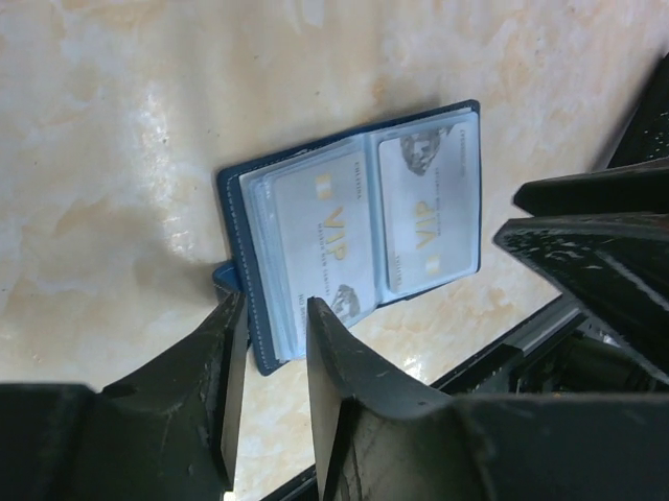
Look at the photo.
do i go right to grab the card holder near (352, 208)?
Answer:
yes
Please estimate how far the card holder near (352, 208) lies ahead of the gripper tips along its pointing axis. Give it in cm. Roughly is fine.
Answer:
8 centimetres
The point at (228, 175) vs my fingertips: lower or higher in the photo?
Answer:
higher
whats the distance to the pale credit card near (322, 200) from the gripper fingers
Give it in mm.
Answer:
78 millimetres
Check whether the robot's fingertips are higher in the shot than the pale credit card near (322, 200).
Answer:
no
